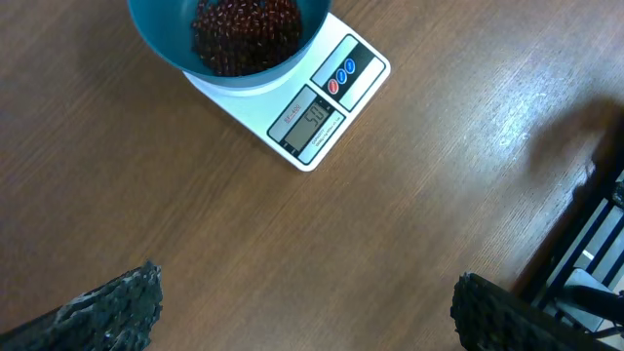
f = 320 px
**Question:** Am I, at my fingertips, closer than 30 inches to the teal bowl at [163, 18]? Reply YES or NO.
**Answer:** YES

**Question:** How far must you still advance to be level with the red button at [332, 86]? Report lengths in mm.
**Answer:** 272

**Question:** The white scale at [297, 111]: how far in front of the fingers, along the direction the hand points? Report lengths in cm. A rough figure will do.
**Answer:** 26

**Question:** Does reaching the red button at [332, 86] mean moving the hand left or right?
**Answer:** right

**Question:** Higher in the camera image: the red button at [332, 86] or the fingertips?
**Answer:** the red button at [332, 86]

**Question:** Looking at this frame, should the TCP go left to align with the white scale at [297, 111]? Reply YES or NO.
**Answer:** YES

